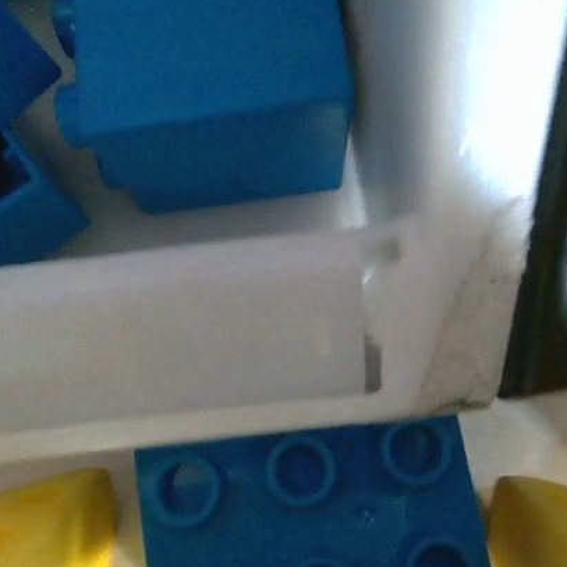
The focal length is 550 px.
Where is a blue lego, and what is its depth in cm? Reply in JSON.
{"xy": [335, 528], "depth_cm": 7.4}
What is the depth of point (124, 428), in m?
0.07
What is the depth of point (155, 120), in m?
0.07
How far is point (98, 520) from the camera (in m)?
0.09
